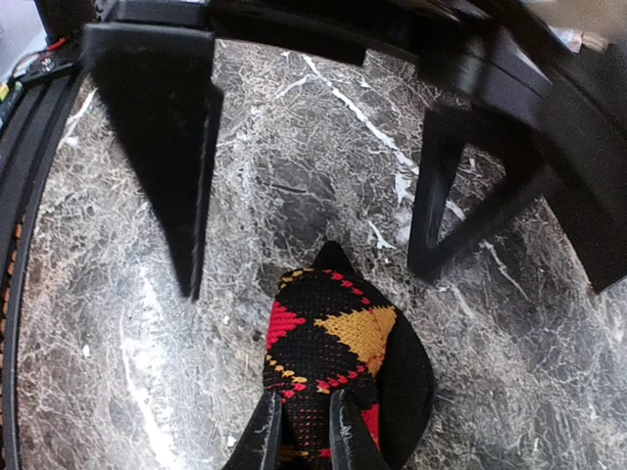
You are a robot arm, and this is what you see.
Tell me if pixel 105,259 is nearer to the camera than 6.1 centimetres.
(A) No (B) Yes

A

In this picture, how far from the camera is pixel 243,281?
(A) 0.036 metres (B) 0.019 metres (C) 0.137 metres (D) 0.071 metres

C

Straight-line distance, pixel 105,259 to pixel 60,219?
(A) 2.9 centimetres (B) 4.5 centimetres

B

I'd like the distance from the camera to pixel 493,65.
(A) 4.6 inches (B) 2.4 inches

B

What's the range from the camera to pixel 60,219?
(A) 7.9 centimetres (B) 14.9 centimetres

B

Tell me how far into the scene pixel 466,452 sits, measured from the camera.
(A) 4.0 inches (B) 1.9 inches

A

